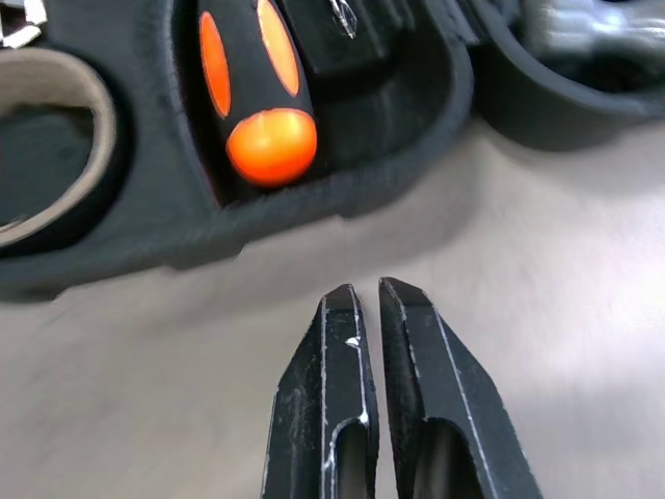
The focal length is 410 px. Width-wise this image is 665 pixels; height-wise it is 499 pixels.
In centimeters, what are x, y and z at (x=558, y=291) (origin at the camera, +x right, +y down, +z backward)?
(5.8, 1.1, -10.3)

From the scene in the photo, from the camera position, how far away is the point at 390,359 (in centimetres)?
7.9

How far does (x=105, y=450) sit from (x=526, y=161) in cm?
12.9

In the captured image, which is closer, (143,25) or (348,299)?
(348,299)

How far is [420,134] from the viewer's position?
0.096 metres

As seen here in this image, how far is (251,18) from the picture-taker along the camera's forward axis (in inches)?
4.18

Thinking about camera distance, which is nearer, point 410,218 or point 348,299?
point 348,299

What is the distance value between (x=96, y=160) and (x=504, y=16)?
10.8cm

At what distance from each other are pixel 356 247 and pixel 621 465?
77mm

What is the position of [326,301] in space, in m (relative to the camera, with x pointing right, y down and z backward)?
(0.000, 0.011, -0.086)

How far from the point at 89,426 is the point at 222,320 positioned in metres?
0.039

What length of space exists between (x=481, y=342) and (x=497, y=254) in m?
0.023

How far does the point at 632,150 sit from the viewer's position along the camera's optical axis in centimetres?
11.2

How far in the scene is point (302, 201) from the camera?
0.290 ft

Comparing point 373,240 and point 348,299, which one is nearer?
point 348,299

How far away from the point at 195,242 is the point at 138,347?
3.5 cm

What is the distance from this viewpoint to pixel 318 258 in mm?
107

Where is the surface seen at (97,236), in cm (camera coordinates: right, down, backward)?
(-5.1, -0.2, -9.2)

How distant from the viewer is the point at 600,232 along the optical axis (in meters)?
0.107

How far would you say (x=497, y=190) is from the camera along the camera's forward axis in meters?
0.111

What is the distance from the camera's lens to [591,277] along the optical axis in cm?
10.4
